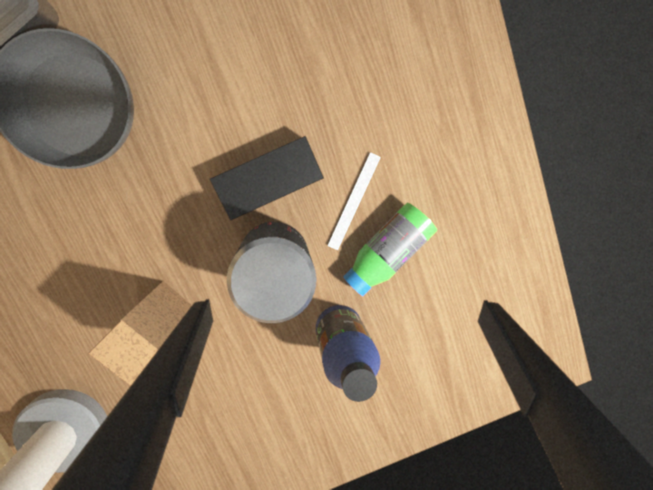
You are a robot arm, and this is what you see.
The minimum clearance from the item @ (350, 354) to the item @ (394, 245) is 2.3 cm.
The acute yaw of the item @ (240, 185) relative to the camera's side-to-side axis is 24°.
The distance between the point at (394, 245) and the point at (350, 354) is 11.8 cm.
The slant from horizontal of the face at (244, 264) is 0°.
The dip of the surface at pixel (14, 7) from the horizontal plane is 0°.
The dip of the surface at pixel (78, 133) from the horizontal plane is 0°.
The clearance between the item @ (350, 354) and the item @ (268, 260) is 4.9 cm.
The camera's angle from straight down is 12°.
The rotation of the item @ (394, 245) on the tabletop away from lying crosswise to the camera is 46°.
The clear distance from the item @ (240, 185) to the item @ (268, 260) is 1.8 cm.
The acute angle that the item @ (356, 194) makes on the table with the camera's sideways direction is 65°.
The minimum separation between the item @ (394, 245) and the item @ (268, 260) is 3.9 cm.
